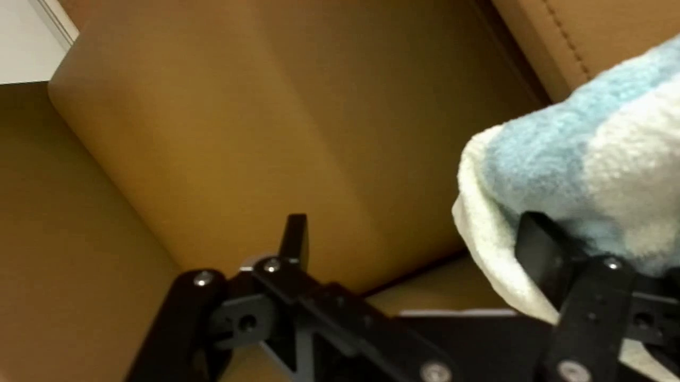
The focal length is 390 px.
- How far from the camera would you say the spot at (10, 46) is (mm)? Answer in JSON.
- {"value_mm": 1075}
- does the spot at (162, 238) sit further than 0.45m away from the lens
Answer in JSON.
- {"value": true}
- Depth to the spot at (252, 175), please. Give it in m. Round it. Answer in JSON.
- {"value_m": 0.46}
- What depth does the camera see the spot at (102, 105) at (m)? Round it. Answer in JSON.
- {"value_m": 0.51}
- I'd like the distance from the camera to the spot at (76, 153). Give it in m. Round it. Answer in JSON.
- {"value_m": 0.57}
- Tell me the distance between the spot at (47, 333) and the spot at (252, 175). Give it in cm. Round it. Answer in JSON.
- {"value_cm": 29}
